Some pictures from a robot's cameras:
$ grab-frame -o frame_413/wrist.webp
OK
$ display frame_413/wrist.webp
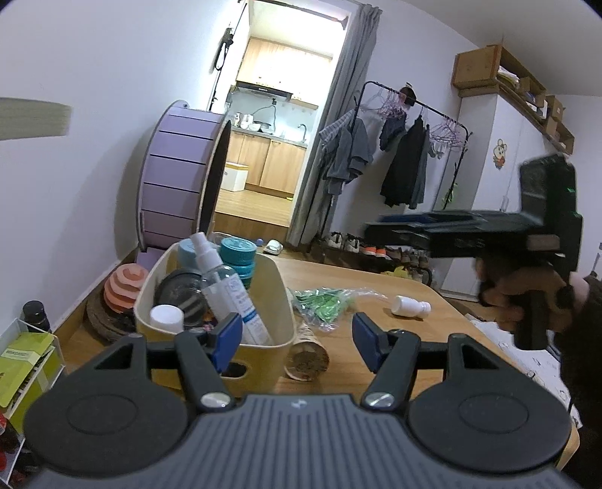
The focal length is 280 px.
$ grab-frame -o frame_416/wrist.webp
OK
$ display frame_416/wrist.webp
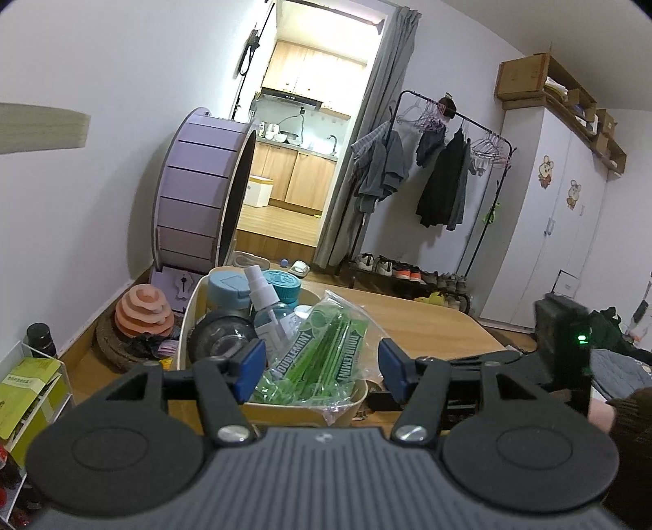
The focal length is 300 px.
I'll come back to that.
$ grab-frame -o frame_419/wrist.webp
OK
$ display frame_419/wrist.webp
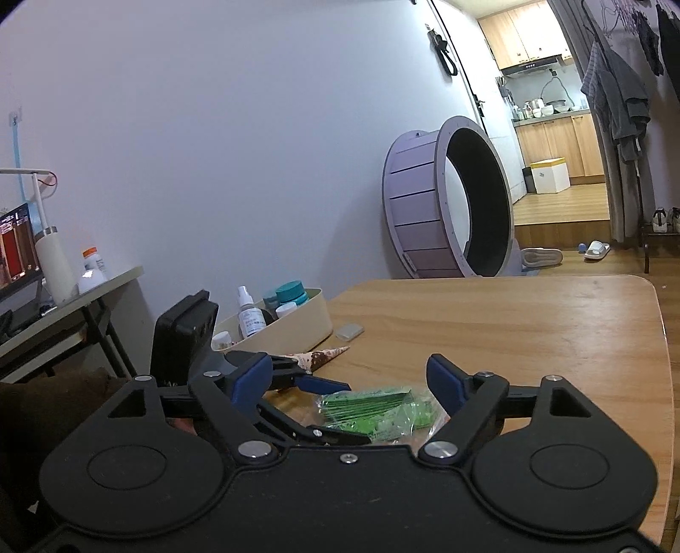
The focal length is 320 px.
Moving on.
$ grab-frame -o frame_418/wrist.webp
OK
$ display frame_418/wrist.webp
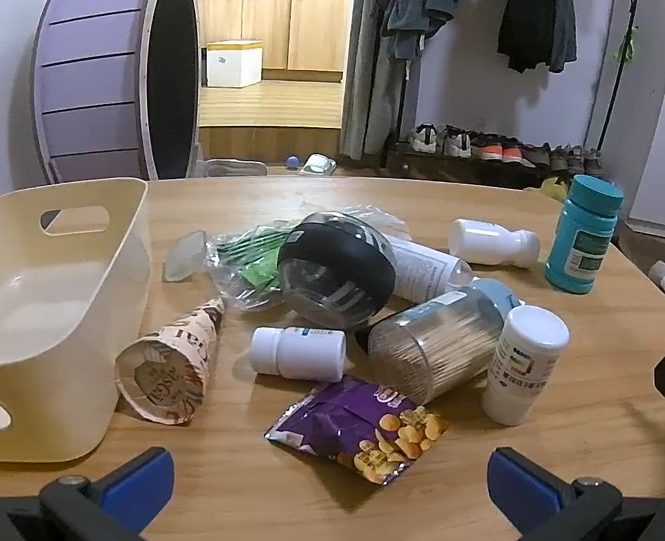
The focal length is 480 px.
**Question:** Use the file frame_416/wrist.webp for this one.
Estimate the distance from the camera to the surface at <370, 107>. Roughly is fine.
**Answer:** 1926 mm

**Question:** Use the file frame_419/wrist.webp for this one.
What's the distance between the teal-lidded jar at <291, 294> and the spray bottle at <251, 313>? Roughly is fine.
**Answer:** 69 mm

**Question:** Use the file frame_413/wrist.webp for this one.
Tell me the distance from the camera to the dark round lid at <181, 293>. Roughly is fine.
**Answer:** 258 mm

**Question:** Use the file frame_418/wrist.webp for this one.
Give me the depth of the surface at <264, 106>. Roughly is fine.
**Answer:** 2534 mm

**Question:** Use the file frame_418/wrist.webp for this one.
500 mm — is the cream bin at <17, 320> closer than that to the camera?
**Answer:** Yep

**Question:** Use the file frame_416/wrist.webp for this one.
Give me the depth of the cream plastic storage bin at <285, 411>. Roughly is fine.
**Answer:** 171 mm

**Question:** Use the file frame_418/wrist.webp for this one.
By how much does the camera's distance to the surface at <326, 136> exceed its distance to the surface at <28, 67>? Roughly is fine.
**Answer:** 1134 mm

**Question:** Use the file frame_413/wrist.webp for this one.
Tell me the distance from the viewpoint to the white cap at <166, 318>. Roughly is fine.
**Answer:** 210 mm

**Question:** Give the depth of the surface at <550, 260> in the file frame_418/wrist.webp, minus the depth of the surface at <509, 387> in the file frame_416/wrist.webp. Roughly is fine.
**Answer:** 295 mm

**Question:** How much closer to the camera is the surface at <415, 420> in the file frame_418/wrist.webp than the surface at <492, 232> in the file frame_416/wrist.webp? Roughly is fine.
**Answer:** 1915 mm

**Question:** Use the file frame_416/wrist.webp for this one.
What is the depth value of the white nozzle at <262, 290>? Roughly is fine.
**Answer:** 259 mm

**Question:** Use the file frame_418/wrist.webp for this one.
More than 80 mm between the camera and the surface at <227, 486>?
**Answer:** Yep

